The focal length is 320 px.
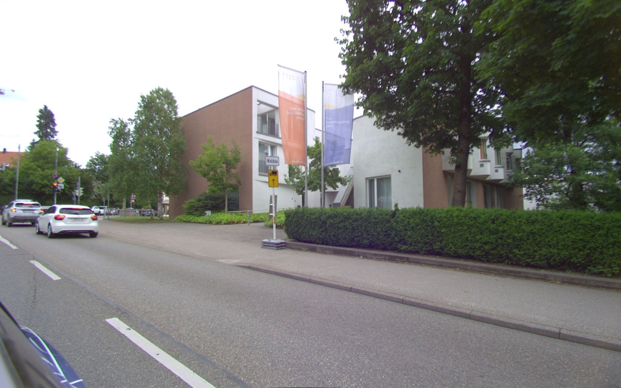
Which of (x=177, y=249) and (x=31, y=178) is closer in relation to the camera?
(x=177, y=249)

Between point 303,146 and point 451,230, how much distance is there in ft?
22.7

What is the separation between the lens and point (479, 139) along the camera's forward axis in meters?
13.4

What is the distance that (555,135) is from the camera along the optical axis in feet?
24.8

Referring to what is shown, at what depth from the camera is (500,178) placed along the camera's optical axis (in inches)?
1013

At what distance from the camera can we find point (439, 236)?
809 cm

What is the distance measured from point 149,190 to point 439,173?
69.4 feet

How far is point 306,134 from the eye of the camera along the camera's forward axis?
45.2ft

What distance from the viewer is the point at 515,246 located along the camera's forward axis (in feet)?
23.1

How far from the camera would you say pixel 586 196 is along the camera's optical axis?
22671 mm

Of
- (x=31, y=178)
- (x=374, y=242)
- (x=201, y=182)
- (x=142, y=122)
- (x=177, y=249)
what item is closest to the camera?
(x=374, y=242)

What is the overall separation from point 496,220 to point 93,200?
66358mm

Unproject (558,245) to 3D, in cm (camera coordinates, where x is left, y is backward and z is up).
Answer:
(-511, -653, -105)

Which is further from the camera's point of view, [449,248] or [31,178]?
[31,178]

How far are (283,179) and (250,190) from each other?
12.8 feet

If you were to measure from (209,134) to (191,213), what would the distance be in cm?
729

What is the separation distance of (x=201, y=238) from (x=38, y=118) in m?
76.1

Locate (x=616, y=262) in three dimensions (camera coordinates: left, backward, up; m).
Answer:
(-5.79, -6.01, -1.25)

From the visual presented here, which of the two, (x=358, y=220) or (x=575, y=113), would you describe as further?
(x=358, y=220)

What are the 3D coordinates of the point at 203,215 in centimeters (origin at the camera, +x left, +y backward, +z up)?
(756, -2396, -163)

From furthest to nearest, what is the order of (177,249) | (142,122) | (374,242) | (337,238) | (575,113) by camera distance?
1. (142,122)
2. (177,249)
3. (337,238)
4. (374,242)
5. (575,113)

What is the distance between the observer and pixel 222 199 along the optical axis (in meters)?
24.7

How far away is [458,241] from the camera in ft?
25.7
